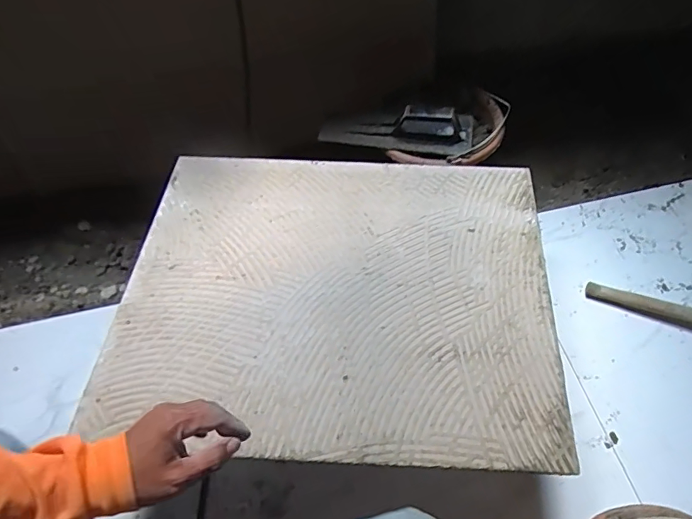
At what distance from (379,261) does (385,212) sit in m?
0.095

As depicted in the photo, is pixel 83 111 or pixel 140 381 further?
pixel 83 111

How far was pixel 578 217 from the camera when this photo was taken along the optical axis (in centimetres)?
97.6

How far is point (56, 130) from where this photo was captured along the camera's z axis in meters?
1.165

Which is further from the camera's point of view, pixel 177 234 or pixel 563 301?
pixel 563 301

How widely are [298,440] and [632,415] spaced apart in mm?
572

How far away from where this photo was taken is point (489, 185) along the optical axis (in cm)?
77.7

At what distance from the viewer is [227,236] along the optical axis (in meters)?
0.754

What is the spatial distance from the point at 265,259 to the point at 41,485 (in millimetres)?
396

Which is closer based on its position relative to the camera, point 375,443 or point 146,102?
point 375,443

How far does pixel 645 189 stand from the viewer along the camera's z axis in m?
1.016

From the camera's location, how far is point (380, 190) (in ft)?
2.565

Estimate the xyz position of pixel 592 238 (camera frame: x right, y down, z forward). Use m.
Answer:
(0.523, -0.045, 0.943)

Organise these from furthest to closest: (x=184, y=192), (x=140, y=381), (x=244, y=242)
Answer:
(x=184, y=192) → (x=244, y=242) → (x=140, y=381)

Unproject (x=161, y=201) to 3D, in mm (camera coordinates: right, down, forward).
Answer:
(-304, -97, 811)

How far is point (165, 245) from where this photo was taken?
756 mm

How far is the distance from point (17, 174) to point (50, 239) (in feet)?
0.845

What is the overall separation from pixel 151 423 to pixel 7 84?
1.031 metres

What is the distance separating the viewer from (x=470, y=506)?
700 millimetres

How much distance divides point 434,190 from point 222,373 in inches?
17.10

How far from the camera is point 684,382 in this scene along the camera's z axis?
775 mm

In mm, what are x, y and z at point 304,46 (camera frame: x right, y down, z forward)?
(-101, -531, 1177)

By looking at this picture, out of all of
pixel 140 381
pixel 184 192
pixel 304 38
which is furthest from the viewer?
pixel 304 38
